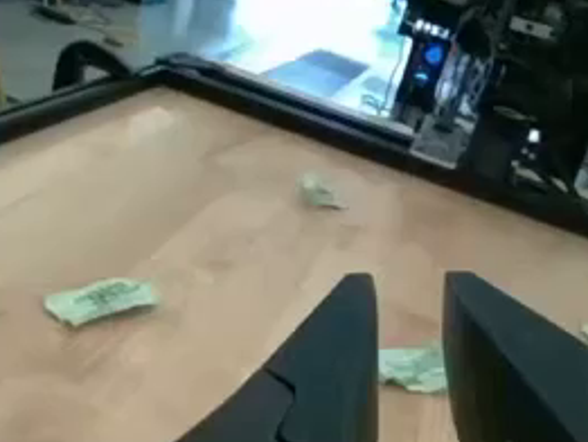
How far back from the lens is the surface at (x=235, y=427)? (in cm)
6.5
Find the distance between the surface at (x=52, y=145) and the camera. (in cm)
58.1
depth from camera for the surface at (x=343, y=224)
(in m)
0.594
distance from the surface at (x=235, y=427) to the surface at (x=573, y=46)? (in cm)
52.6
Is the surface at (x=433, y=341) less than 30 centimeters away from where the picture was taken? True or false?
false
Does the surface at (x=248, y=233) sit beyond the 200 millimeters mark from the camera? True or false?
true
